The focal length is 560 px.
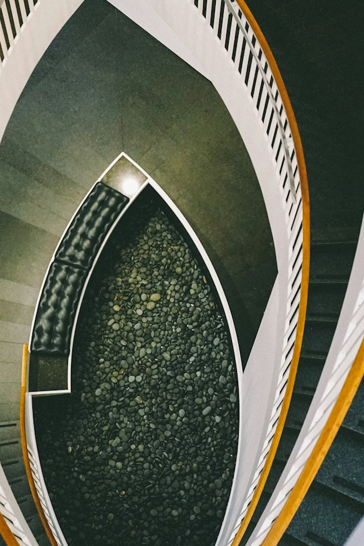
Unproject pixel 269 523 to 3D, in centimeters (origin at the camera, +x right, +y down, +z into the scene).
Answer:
(52, 151, 358)

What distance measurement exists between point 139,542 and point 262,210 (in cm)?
378

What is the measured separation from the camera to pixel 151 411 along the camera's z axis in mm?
6384

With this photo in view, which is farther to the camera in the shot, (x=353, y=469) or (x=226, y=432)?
(x=226, y=432)

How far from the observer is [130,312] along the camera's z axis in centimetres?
657

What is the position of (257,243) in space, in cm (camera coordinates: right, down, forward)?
(84, -34, 635)

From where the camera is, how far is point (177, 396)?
21.0 feet

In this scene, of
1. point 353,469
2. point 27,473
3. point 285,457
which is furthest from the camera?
point 27,473

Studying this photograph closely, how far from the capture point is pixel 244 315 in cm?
632

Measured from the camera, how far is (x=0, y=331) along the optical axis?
20.3 ft

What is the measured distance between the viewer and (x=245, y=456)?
5884 millimetres

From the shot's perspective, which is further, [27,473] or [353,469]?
[27,473]

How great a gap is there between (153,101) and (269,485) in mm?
4281

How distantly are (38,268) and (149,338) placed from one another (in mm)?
1495

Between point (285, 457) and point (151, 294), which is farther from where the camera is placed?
point (151, 294)

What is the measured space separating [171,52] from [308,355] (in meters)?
3.89

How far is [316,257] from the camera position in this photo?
5.33 metres

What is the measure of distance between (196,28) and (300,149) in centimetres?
196

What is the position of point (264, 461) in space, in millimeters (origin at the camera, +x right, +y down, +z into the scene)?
(593, 1359, 4263)

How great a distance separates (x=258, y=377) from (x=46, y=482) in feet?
8.51

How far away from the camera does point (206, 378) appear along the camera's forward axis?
21.1 ft

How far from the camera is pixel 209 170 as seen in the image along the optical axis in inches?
254

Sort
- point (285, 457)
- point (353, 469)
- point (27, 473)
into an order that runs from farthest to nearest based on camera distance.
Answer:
point (27, 473) → point (285, 457) → point (353, 469)
